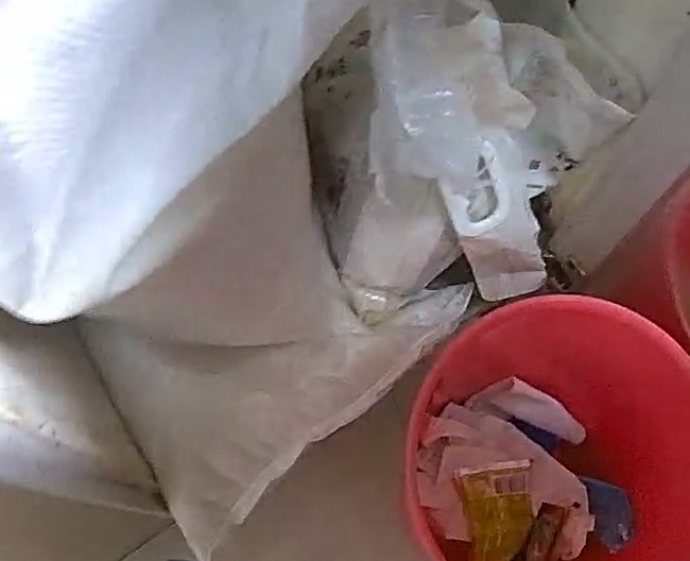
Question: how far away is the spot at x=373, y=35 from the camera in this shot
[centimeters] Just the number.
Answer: 27.3

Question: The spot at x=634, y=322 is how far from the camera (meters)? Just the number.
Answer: 0.384

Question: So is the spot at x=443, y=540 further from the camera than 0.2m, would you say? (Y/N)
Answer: Y

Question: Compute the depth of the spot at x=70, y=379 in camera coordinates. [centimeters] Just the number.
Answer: 35.4

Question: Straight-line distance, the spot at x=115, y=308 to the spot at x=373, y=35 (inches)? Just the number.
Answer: 6.4

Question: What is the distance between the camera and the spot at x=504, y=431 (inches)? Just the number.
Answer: 19.5

